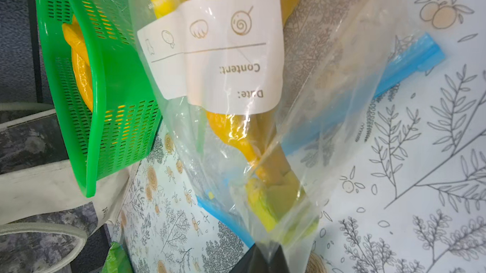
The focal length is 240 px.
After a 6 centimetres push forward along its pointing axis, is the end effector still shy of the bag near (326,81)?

Yes.

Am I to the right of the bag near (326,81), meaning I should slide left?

No.

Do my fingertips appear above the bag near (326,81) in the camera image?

No.

